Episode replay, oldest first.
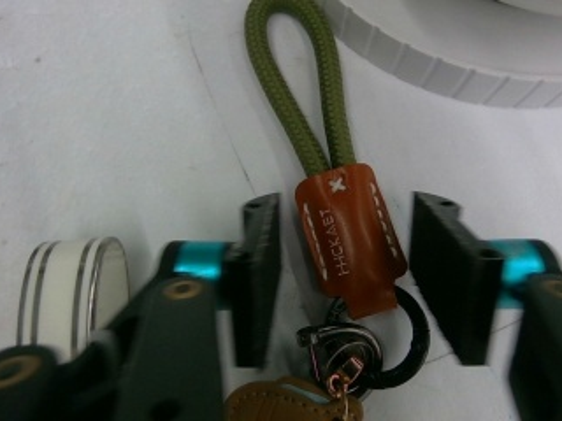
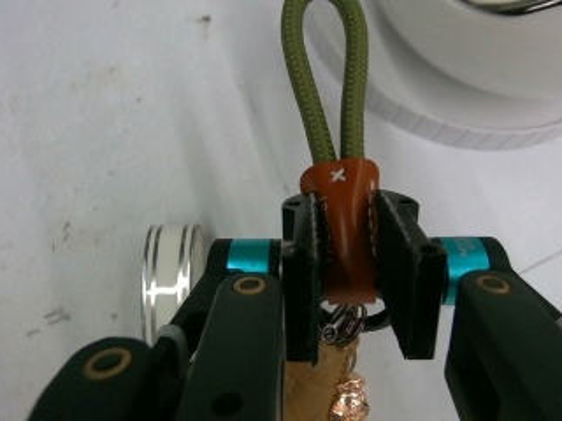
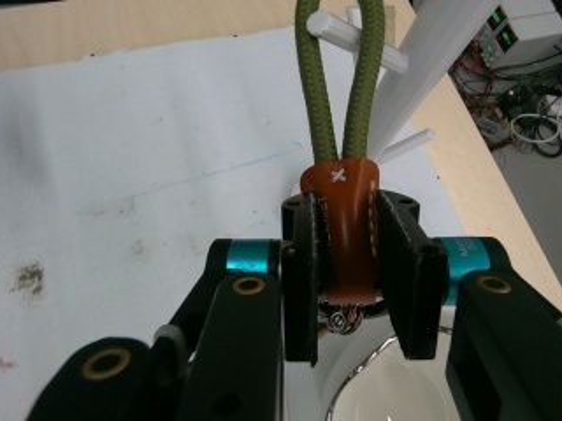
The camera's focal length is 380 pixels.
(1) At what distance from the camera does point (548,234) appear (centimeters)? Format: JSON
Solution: {"answer_cm": 106.3}
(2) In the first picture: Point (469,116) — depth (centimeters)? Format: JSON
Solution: {"answer_cm": 11.8}
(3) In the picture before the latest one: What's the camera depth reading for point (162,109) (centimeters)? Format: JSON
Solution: {"answer_cm": 17.4}
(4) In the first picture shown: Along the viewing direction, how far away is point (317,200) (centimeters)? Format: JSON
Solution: {"answer_cm": 10.2}
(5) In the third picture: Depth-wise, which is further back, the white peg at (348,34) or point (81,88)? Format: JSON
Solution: {"answer": "point (81,88)"}
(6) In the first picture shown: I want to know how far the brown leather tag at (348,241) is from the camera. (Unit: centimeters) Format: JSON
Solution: {"answer_cm": 9.8}
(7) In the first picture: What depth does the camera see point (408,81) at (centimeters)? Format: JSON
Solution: {"answer_cm": 12.1}
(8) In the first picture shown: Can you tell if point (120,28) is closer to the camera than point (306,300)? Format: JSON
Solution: {"answer": false}
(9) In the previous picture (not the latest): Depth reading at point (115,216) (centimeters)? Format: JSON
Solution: {"answer_cm": 16.0}
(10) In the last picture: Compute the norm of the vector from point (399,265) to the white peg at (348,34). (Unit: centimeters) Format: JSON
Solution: {"answer_cm": 6.6}
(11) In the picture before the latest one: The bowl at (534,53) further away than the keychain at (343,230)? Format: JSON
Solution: {"answer": true}
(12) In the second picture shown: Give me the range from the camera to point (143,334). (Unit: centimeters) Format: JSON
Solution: {"answer_cm": 14.0}
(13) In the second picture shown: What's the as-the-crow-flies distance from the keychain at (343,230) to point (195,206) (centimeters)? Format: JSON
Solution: {"answer_cm": 8.8}
